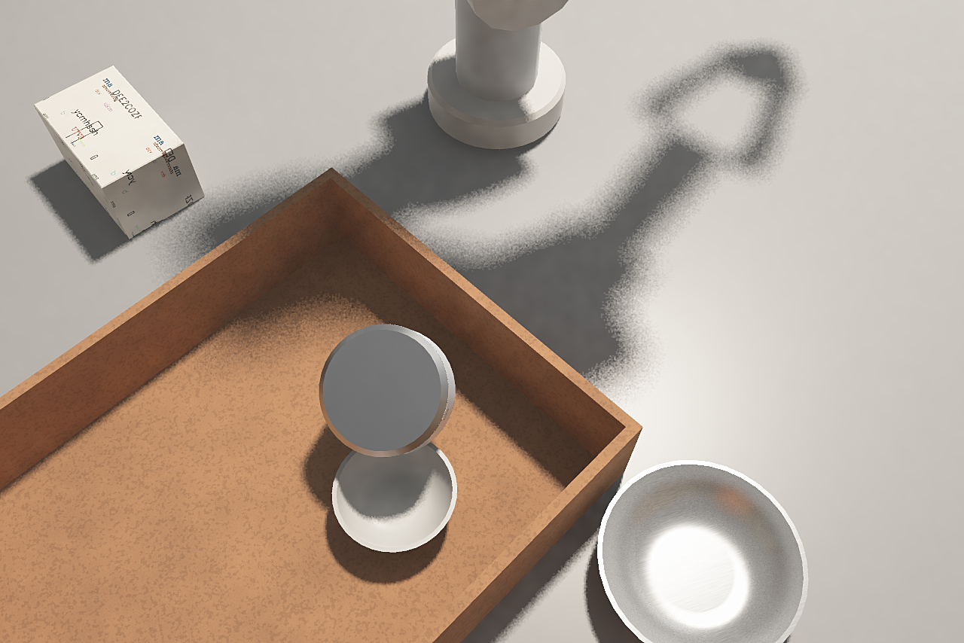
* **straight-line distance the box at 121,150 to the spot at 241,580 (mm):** 341
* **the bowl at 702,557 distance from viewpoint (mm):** 573
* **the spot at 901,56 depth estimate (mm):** 833
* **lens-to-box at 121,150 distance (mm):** 670
